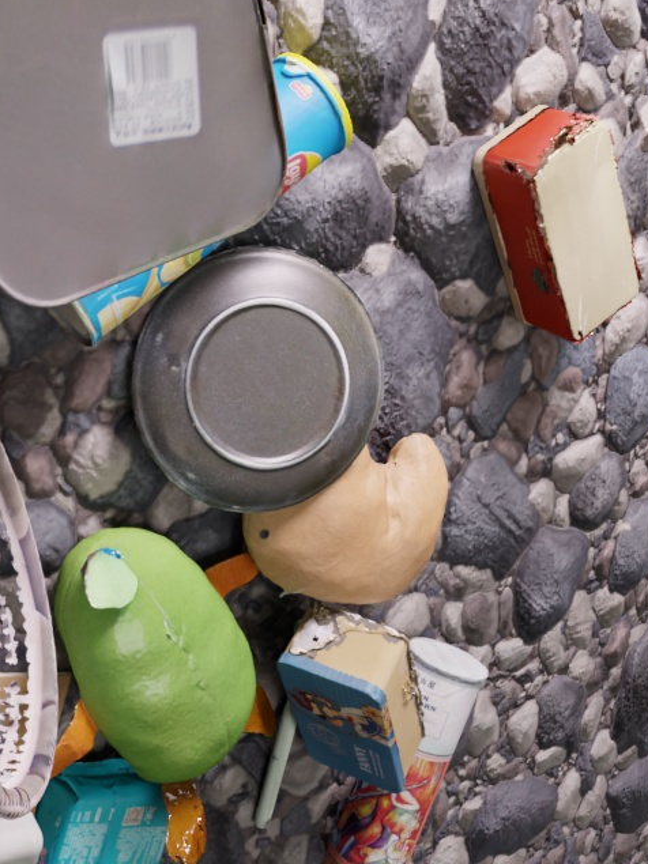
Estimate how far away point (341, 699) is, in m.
0.924
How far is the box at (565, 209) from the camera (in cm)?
95.1
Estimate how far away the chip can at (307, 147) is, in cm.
75.2
